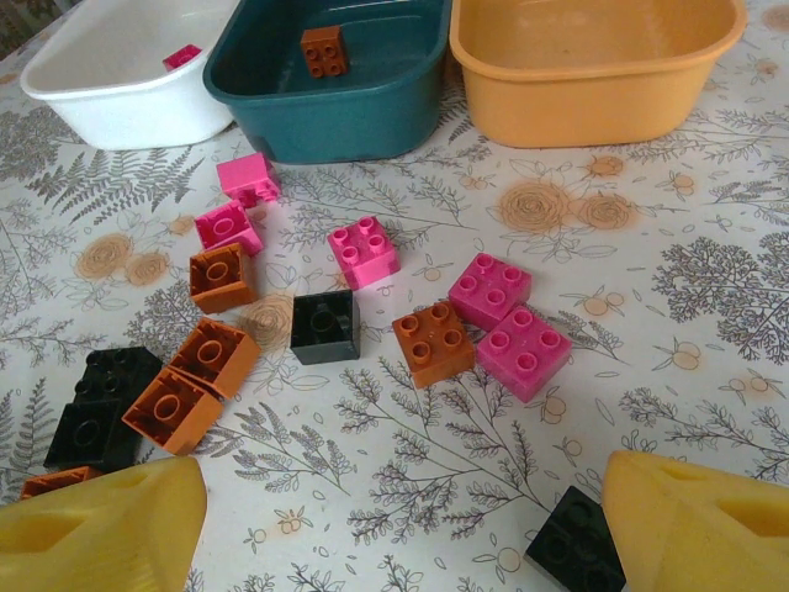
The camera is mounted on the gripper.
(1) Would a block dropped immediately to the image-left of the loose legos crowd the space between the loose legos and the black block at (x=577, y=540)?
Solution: no
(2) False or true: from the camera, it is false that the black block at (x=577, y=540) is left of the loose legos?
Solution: true
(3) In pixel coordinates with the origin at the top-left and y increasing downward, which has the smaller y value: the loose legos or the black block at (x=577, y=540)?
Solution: the loose legos
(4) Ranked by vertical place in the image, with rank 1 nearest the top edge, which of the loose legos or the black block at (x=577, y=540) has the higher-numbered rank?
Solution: the black block
